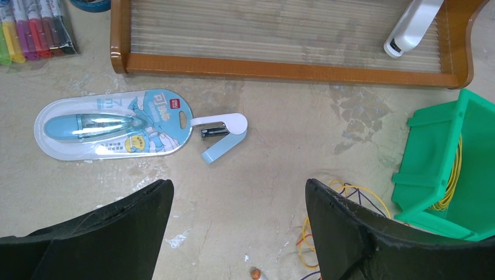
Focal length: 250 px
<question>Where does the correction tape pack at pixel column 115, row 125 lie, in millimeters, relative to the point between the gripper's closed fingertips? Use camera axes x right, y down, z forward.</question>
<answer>(-145, -44, 134)</answer>
